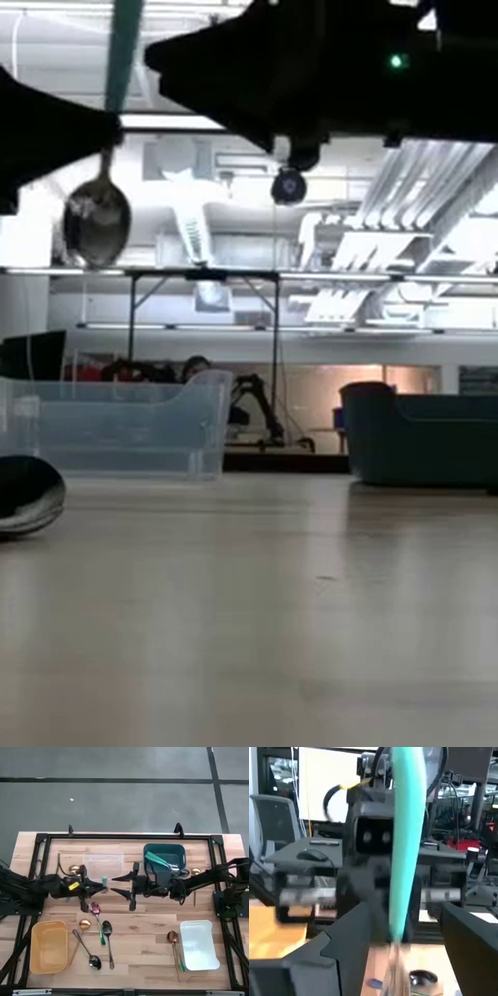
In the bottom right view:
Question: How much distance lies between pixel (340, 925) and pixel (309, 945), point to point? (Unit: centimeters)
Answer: 1.5 cm

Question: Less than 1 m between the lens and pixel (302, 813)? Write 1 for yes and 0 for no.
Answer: 0

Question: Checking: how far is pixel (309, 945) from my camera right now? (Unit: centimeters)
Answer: 6.6 cm

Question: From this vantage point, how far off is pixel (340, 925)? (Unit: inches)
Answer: 3.1 in

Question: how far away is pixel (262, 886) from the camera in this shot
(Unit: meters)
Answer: 0.476 m

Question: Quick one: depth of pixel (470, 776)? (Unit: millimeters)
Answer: 3223 mm

